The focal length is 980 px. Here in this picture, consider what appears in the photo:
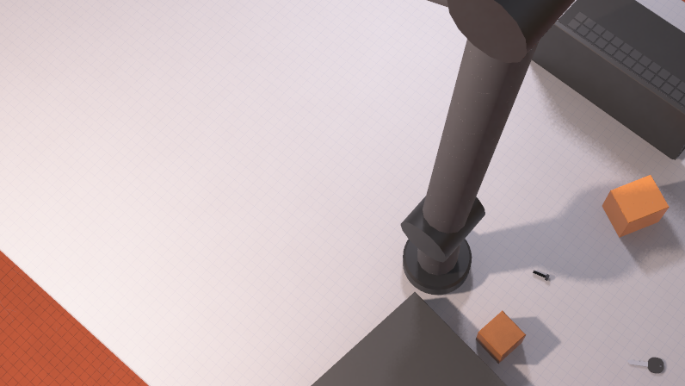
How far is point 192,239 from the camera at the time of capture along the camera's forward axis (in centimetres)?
157.2

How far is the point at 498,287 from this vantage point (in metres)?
1.52

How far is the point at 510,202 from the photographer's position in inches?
61.96

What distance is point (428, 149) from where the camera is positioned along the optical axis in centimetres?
161.5

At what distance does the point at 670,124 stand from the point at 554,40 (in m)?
0.22

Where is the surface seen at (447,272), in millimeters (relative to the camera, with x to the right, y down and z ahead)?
(161, 122, 1497)

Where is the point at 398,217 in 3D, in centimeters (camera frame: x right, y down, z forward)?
(8.9, 3.9, 157.2)

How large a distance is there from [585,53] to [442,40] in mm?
290

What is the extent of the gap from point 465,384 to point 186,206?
53.2 centimetres

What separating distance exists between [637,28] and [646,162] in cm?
24.4

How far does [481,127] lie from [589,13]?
79.3cm

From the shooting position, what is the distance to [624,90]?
149.3cm

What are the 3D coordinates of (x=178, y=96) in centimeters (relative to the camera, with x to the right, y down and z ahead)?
(-28.1, -16.4, 167.2)

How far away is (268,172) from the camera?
1.61 meters

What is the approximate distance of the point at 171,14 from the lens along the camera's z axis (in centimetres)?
173.6

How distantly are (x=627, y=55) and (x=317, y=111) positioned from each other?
20.94 inches

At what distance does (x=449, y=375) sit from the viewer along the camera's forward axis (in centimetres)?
142.2

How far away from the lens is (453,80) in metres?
1.66
